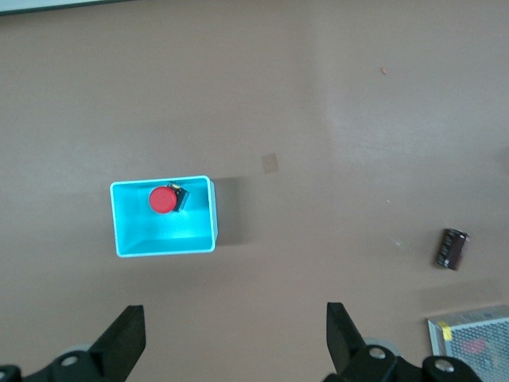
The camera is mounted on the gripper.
In reality, the red button is 4 centimetres wide.
The distance separating the red button at x=163, y=198 and the box at x=145, y=232 is roughly 11 centimetres.
The depth of the red button is 43 centimetres.
